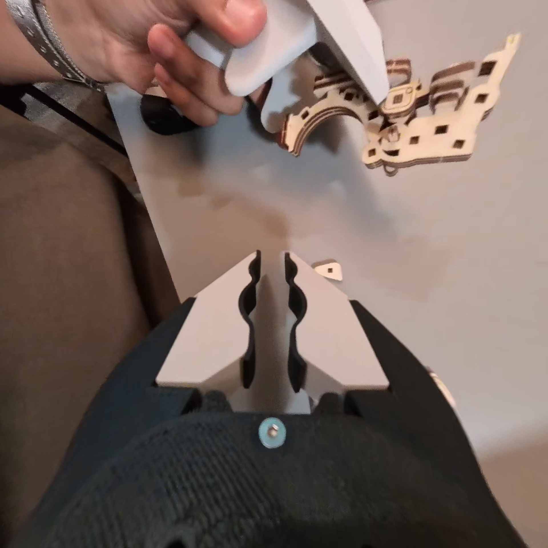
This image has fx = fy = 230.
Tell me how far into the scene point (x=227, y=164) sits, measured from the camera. 18.4 cm.
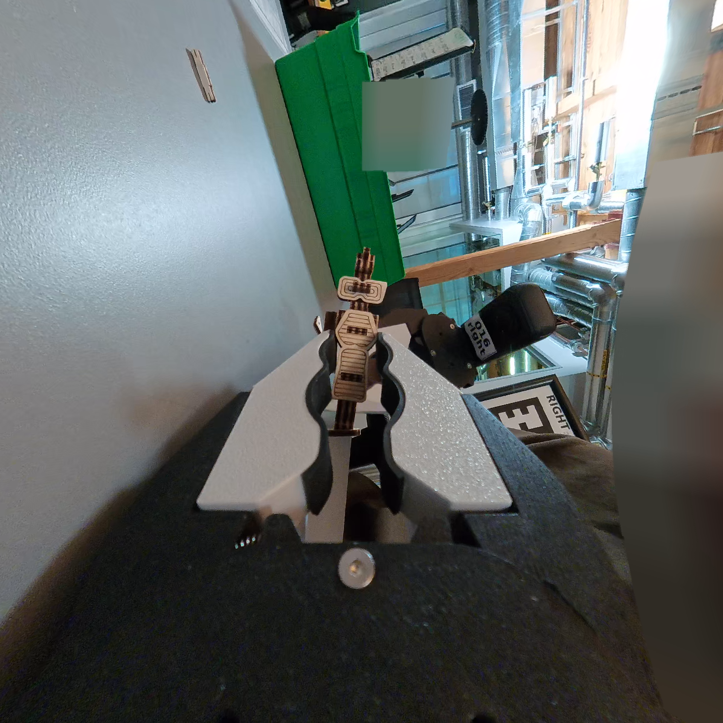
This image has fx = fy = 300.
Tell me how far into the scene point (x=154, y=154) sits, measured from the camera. 11.1 cm.
